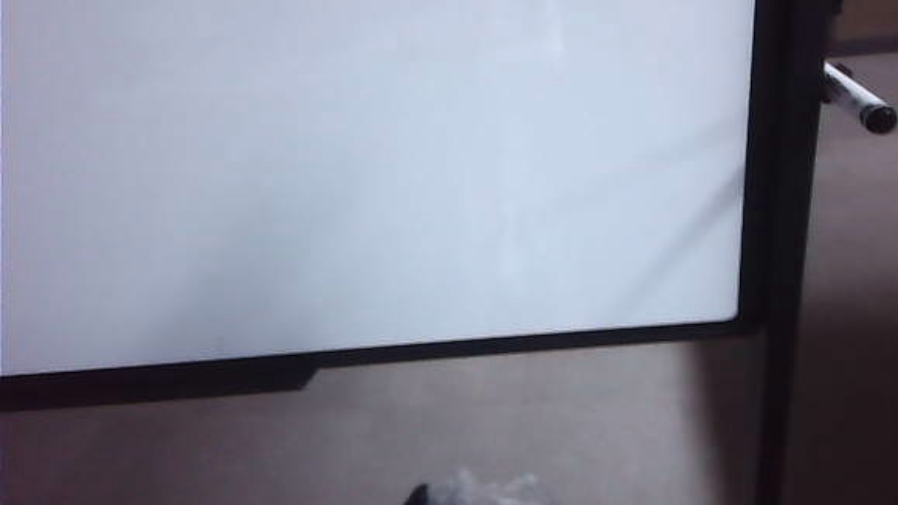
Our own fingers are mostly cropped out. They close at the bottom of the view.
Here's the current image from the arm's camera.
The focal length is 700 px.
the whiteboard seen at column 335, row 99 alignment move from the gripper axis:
Left: 10 cm and down: 8 cm.
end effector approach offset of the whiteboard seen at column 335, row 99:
34 cm.
